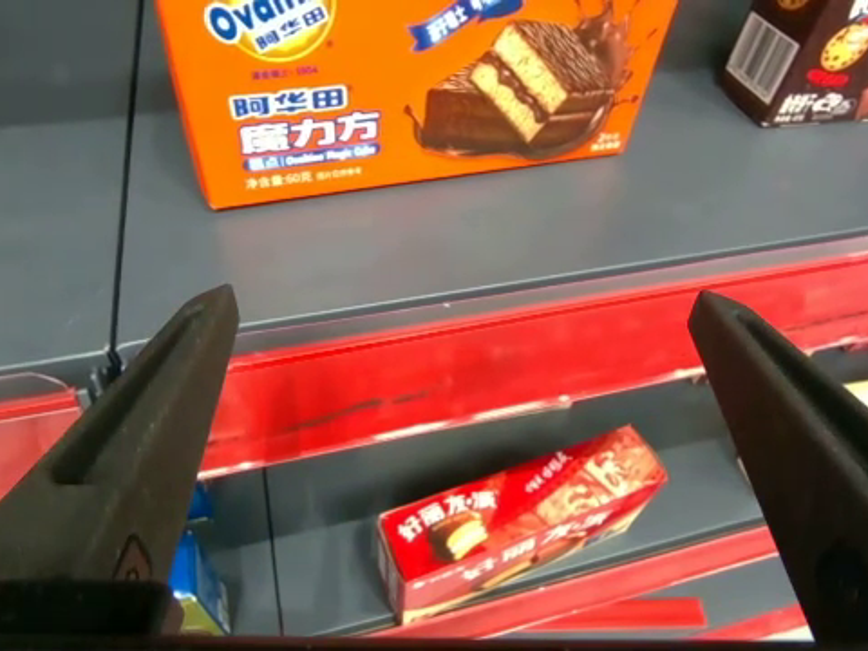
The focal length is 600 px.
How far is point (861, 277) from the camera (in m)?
0.24
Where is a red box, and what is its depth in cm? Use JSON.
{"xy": [528, 516], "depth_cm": 47.1}
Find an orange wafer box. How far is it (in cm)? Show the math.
Pixel: (413, 91)
Edge pixels: (179, 104), (639, 104)
Apparent span = 639 - 179 = 460 px
Physical span: about 17.7 cm
Depth = focal length * physical span / apparent span = 600 * 17.7 / 460 = 23.1 cm
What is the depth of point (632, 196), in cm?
24.7
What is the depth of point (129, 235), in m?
0.22
